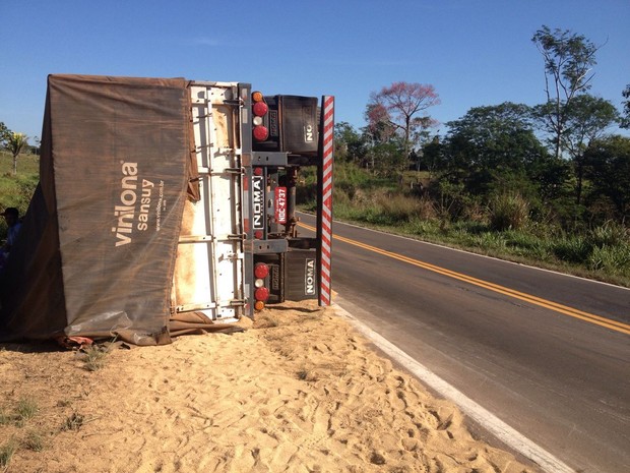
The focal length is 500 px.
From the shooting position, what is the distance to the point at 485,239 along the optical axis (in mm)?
16484

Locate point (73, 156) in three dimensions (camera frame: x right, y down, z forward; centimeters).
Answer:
(-250, -83, 516)

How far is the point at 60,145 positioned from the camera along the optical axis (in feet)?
16.8

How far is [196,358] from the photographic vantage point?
202 inches

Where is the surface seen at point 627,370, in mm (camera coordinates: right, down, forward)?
(3449, 1480, 5512)

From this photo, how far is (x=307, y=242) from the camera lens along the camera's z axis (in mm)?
7258

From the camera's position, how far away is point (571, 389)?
197 inches

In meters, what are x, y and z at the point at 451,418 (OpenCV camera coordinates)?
(1.13, 1.50, 4.12)

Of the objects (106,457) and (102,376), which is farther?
(102,376)

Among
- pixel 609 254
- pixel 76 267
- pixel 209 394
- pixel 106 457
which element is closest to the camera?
pixel 106 457

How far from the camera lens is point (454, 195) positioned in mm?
25297

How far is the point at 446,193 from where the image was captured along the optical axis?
26.5 m

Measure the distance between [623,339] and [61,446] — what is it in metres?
6.70

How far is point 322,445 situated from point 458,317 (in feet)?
14.8

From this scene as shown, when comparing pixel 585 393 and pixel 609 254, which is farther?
pixel 609 254

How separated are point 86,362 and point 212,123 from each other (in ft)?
9.67

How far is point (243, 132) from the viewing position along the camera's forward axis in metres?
6.07

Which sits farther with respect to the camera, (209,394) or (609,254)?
(609,254)

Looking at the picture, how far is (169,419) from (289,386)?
1.15 m

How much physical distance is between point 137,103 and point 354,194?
29.9m

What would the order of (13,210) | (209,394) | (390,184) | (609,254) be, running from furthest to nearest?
(390,184)
(609,254)
(13,210)
(209,394)

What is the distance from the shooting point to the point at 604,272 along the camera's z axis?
1184 centimetres

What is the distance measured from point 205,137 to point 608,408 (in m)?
5.00
